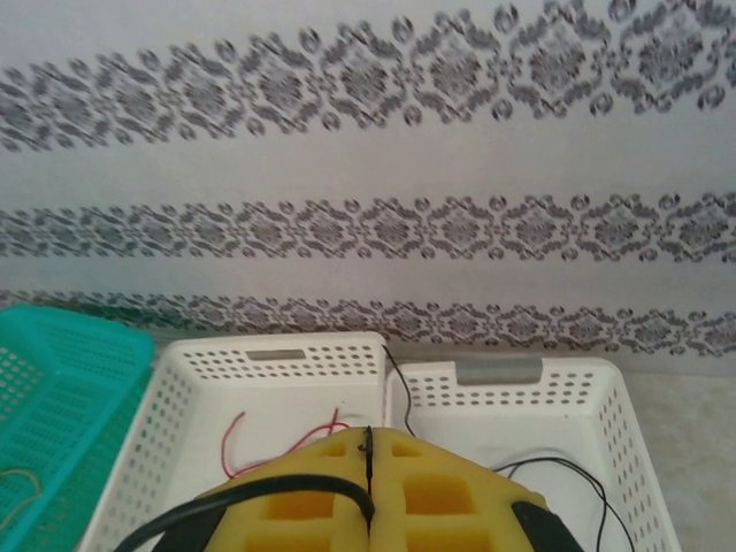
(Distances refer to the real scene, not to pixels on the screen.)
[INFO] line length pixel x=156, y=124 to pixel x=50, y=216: 20 cm.
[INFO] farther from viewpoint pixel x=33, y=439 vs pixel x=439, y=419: Pixel x=33, y=439.
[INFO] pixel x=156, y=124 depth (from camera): 35 cm.
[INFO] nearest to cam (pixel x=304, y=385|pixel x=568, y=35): Pixel x=568, y=35.
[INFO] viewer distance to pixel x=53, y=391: 59 cm.
